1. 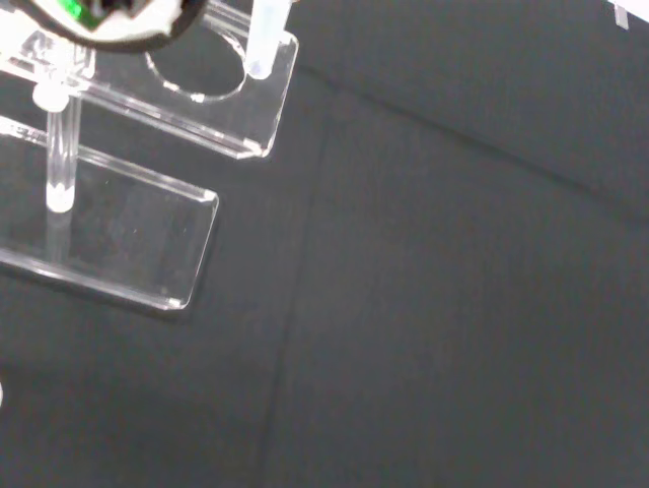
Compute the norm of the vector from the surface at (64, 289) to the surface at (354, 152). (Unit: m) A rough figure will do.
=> 0.27 m
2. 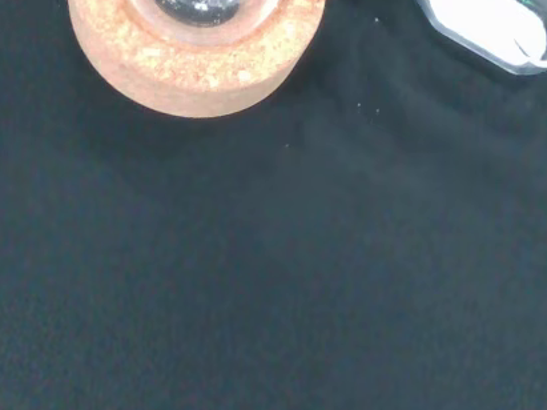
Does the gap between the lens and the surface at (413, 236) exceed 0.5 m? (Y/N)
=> N
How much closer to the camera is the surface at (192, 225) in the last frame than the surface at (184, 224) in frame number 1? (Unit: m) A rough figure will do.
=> 0.19 m
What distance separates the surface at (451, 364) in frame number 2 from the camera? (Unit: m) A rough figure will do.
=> 0.27 m
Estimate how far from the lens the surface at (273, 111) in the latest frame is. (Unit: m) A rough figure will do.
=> 0.28 m
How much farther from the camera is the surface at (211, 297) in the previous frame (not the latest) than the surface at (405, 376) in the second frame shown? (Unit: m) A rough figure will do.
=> 0.17 m
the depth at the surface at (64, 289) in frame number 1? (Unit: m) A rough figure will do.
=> 0.40 m
